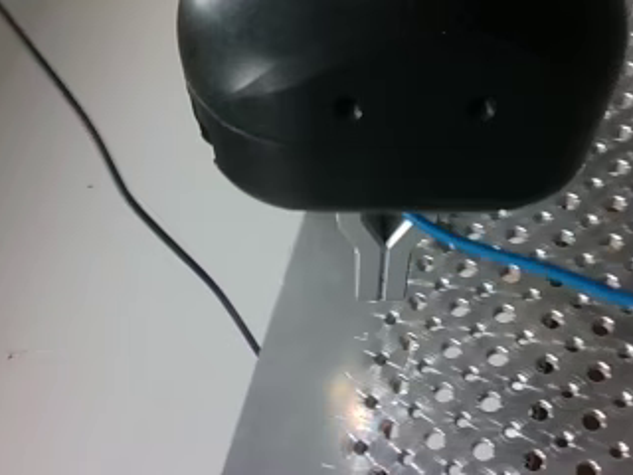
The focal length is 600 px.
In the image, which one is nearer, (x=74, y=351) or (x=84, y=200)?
(x=74, y=351)

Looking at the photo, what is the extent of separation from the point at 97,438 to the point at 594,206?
41.15 inches

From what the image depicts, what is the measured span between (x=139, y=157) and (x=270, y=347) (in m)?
1.184

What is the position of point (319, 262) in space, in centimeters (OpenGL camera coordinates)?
(0.2, -1.3, -30.9)

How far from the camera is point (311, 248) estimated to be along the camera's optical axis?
0.314 m

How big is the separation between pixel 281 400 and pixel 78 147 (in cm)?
134.9

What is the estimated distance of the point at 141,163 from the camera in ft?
4.525

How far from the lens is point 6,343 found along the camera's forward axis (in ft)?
4.125

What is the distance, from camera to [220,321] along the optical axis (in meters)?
1.126

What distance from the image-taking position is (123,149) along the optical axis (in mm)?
1419

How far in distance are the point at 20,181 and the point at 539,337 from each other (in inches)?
58.23

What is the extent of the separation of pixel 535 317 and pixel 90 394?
1.057 metres

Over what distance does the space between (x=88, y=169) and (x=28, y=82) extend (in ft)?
1.398

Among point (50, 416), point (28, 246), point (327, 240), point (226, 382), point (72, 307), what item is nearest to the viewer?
point (327, 240)

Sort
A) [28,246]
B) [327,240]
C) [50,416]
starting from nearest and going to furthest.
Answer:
[327,240] → [50,416] → [28,246]

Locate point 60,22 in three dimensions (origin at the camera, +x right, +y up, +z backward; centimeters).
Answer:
(-72.0, 60.3, -174.5)

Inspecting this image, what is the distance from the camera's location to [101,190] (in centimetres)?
137.7

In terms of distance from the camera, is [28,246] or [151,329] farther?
[28,246]

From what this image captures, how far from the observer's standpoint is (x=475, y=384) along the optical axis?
0.836 ft

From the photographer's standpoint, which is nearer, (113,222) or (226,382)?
(226,382)

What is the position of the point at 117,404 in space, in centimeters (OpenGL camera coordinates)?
(-36.5, -30.8, -111.4)

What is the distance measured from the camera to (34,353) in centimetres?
122.4

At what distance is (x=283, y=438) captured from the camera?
271 mm
